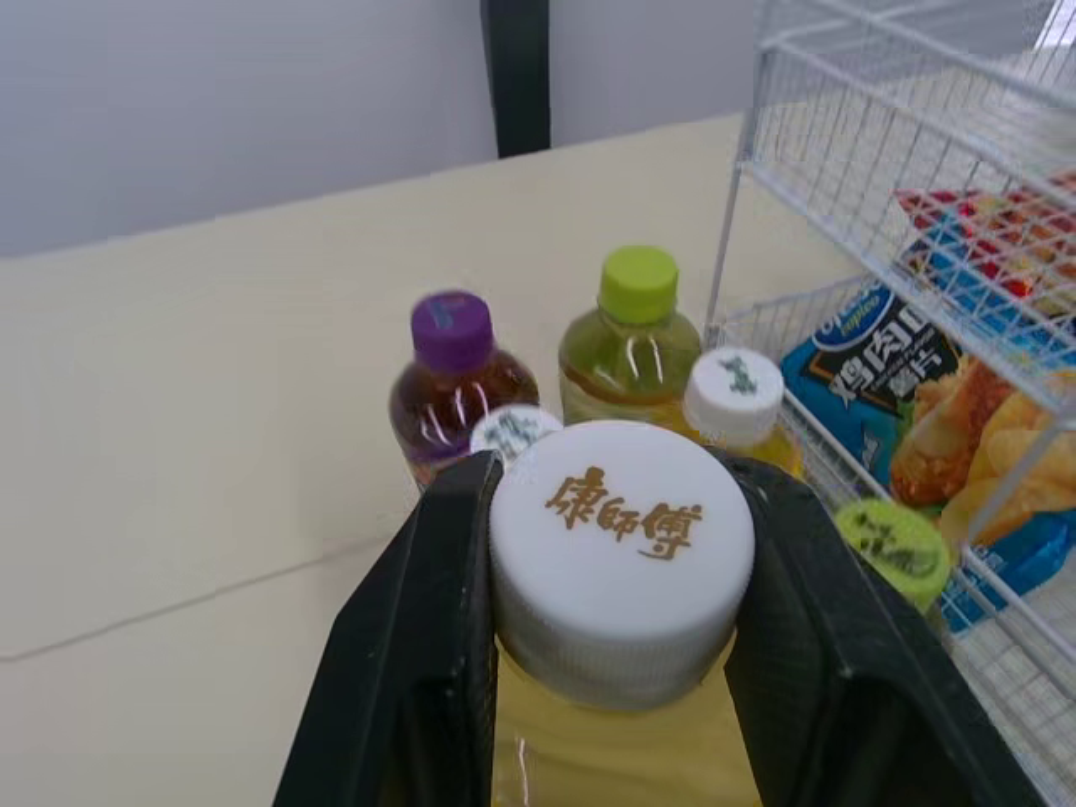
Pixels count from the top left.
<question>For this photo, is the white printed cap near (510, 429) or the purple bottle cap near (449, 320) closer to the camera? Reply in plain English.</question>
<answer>Pretty sure it's the white printed cap.</answer>
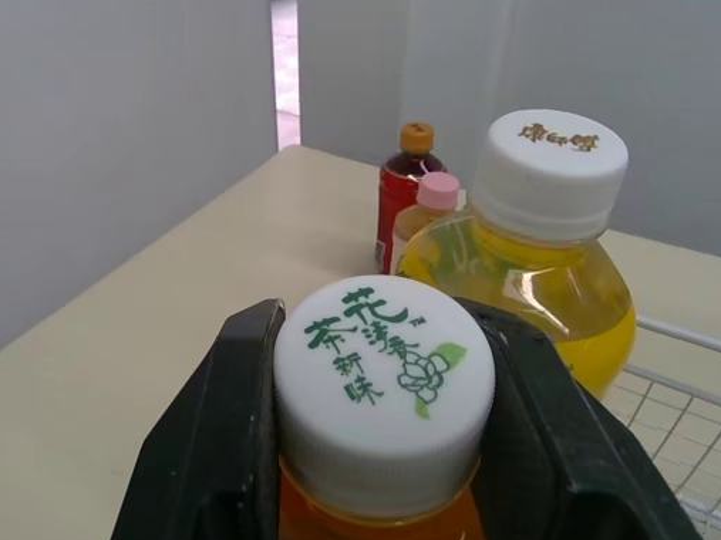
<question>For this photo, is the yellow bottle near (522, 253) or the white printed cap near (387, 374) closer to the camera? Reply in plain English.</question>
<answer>Pretty sure it's the white printed cap.</answer>
